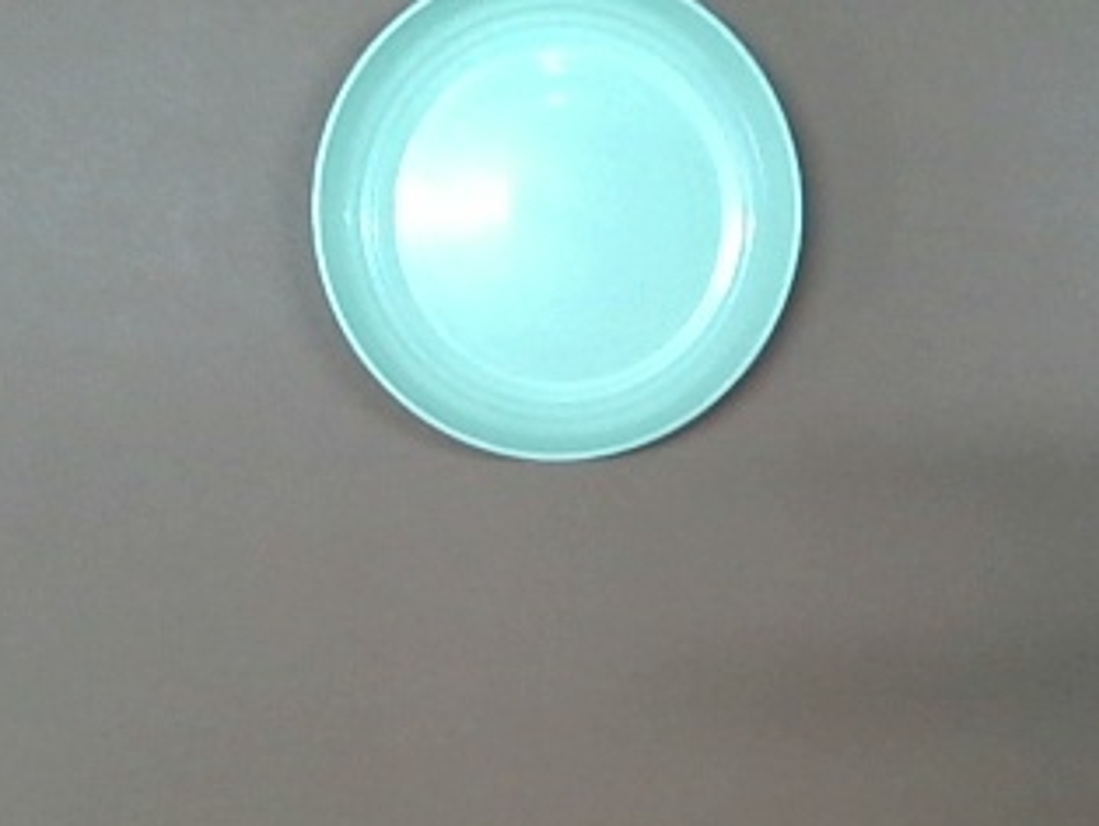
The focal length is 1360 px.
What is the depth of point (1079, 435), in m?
0.591
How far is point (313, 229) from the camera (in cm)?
55.3
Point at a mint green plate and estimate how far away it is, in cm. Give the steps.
Location: (558, 190)
Edge pixels: (313, 208), (799, 208)
Size in pixels = 799 - 313 = 486 px
True size: about 19.9 cm
Depth = focal length * true size / size in pixels = 1360 * 19.9 / 486 = 55.7 cm
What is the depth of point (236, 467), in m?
0.600
